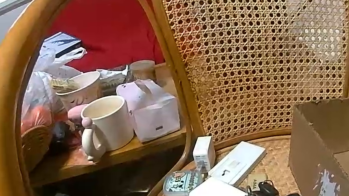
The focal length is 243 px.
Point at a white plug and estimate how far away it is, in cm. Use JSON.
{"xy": [204, 152], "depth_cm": 38.0}
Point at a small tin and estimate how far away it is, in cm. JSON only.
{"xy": [178, 186], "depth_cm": 34.7}
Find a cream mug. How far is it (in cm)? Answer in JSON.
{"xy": [107, 124], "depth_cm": 46.7}
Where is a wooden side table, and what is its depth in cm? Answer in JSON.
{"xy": [102, 155], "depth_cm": 48.8}
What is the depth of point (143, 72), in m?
0.667
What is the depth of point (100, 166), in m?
0.489
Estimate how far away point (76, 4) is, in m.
1.641
